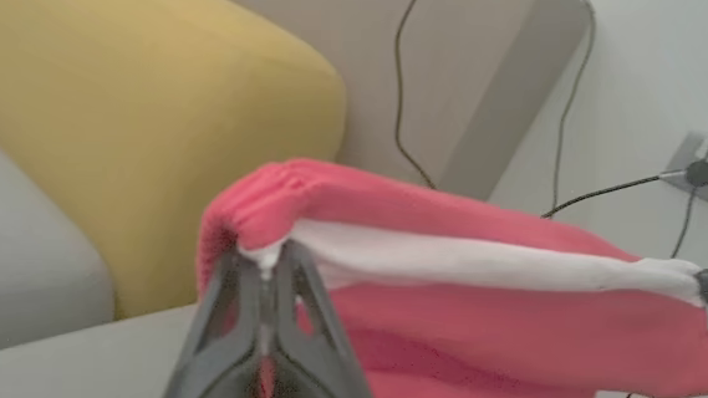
What's the distance from my viewpoint to the spot at pixel [138, 275]? Give it in centimeters.
Answer: roughly 78.6 cm
depth from camera for the spot at pixel [44, 356]
Give it in centimeters.
Answer: roughly 49.2 cm
How far does the spot at pixel [571, 41] lie from the point of view of this shot? Give it in centimeters.
Answer: roughly 104.2 cm
For this image, is the spot at pixel [16, 366] less than 60 cm away from the camera?
Answer: yes
Would you say the spot at pixel [673, 71] sits under 70 cm away from the camera?
Answer: no
Which has the larger depth value, the spot at pixel [584, 180] or the spot at pixel [83, 276]?
Answer: the spot at pixel [584, 180]
Estimate, in the real 3D scene, the distance from the spot at pixel [584, 180] to the spot at pixel [16, 366]. Give it in centimeters.
Answer: roughly 89.6 cm
how far is it the spot at pixel [138, 275] to the spot at pixel [673, 71]
Give it in centimeters.
Answer: roughly 85.6 cm
